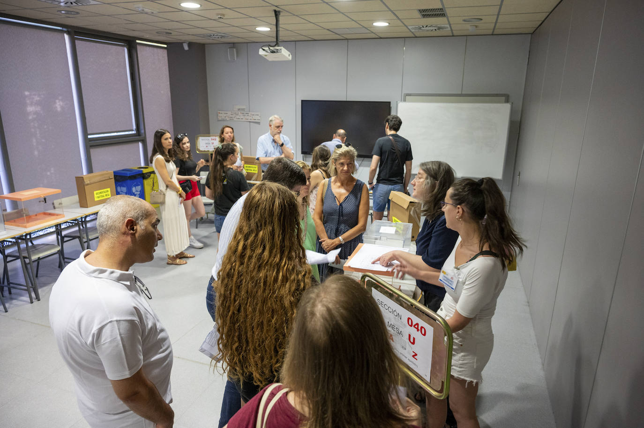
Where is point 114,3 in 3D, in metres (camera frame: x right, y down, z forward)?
(-2.24, -2.28, 4.18)

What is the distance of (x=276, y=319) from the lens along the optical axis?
1238 mm

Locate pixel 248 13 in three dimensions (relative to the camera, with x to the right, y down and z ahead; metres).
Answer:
(-0.87, -2.38, 4.60)

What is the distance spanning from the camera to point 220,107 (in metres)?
7.80

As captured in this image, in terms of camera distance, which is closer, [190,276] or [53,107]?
[190,276]

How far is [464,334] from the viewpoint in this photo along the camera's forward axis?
1682 mm

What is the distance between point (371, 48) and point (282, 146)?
2.44 metres

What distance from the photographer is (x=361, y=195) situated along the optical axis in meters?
3.07

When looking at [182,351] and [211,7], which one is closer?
[182,351]

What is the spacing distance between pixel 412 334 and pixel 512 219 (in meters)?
1.18

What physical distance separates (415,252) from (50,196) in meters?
5.71

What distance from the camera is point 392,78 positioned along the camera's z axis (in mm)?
6559

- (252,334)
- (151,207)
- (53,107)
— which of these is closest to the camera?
(252,334)

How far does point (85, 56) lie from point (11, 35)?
128cm

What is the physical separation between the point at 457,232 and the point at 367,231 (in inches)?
35.5

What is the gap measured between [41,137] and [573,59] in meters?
6.58

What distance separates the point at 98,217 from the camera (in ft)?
4.67

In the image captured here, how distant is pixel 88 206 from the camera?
4.42 m

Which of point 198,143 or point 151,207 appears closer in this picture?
point 151,207

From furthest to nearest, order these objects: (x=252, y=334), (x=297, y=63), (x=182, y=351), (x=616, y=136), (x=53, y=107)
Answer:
1. (x=297, y=63)
2. (x=53, y=107)
3. (x=182, y=351)
4. (x=616, y=136)
5. (x=252, y=334)

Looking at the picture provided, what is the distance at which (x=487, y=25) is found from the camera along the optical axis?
16.9 ft

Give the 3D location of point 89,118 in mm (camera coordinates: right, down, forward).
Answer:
(-3925, -1612, 6562)

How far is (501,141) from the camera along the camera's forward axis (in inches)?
235
